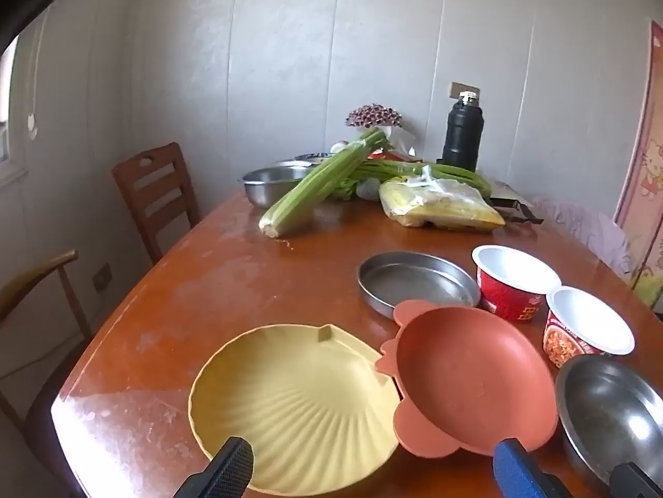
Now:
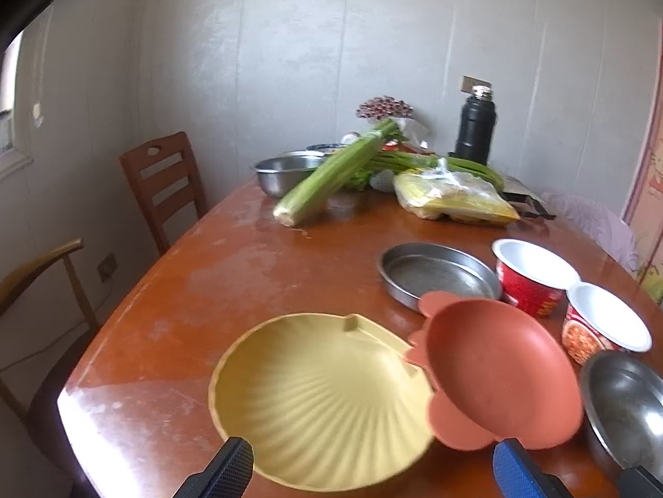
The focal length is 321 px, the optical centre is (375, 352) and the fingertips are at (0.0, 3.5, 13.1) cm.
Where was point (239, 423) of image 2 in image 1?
[214, 431]
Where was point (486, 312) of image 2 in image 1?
[461, 319]
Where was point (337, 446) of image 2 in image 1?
[307, 453]
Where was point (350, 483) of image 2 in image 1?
[317, 488]
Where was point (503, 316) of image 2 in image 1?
[479, 323]
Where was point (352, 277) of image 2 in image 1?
[333, 287]
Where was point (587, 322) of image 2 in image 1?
[565, 326]
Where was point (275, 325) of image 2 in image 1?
[251, 336]
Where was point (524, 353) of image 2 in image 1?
[499, 359]
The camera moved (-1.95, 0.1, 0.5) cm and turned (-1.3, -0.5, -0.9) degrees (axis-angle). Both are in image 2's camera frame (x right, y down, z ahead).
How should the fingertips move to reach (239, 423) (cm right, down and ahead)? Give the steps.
Same point in image 1: (214, 431)
Lens distortion: too large to triangulate
Estimated depth ≈ 18.8 cm
Right of the camera ≈ -8.7 cm
Down from the camera ≈ 4.5 cm
Offset = (right, down, depth) - fingertips = (-8.7, 4.5, 18.8) - (0.0, 3.5, 13.1) = (-8.7, 1.0, 5.7) cm
Between the fingers? no
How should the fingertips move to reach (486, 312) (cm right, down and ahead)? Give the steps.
Same point in image 1: (461, 319)
Lens distortion: too large to triangulate
Estimated depth ≈ 28.0 cm
Right of the camera ≈ 10.1 cm
Down from the camera ≈ -3.7 cm
Offset = (right, down, depth) - fingertips = (10.1, -3.7, 28.0) - (0.0, 3.5, 13.1) = (10.1, -7.2, 14.9) cm
Between the fingers? no
